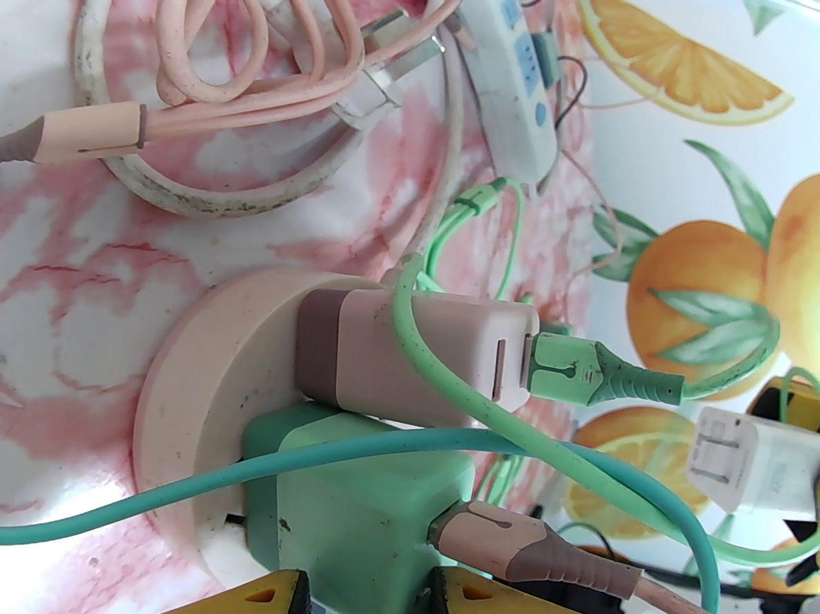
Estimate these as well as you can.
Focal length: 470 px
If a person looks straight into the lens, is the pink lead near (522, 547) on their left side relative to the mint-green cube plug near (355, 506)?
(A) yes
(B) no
A
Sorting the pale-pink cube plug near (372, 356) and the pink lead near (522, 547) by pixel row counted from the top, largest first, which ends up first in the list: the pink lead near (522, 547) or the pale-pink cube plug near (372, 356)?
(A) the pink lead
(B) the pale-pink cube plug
A
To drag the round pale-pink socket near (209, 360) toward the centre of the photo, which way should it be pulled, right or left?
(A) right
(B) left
A
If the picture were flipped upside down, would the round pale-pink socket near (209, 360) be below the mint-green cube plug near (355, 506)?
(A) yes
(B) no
A
